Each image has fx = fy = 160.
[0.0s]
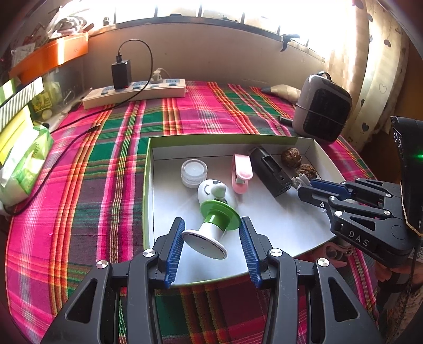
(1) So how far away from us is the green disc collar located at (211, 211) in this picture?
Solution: 11.4 centimetres
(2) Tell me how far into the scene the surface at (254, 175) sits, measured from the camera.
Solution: 19.4 centimetres
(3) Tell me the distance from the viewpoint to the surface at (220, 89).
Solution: 39.9 centimetres
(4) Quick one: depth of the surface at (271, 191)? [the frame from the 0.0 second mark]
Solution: 17.9 centimetres
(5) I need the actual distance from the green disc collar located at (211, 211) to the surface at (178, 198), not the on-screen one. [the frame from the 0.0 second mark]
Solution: 5.7 centimetres
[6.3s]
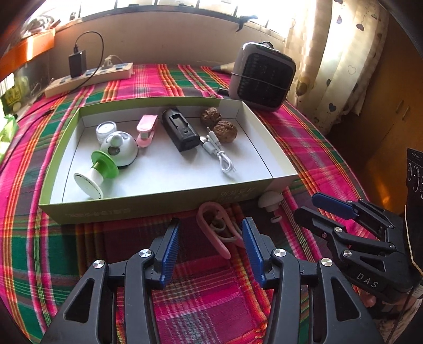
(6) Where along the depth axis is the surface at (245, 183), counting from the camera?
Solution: 12.9 centimetres
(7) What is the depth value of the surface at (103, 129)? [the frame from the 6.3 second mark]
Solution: 15.2 centimetres
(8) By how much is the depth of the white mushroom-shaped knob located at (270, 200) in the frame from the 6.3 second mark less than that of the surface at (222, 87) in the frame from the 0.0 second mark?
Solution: 26.3 centimetres
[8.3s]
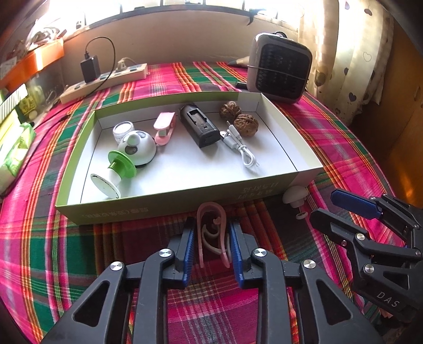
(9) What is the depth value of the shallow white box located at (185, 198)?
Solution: 11.2 centimetres
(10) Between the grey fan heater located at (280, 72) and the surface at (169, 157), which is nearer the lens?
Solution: The surface at (169, 157)
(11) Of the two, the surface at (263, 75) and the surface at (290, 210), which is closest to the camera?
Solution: The surface at (290, 210)
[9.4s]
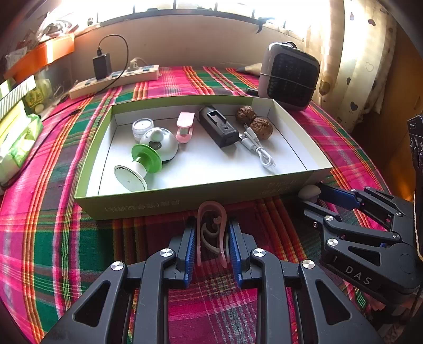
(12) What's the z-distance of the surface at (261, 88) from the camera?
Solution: 26.9 centimetres
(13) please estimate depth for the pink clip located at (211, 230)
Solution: 12.4 centimetres
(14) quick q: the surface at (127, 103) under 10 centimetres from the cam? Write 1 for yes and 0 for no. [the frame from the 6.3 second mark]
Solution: 0
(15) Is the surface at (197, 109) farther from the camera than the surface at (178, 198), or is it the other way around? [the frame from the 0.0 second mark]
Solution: The surface at (197, 109)
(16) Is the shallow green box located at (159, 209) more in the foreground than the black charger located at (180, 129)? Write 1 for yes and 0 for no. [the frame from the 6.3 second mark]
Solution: 1
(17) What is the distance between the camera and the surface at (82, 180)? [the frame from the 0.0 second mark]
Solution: 15.6 centimetres
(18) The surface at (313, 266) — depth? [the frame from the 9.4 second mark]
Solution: 6.1 centimetres
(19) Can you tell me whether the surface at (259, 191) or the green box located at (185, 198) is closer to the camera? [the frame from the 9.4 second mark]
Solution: The green box located at (185, 198)
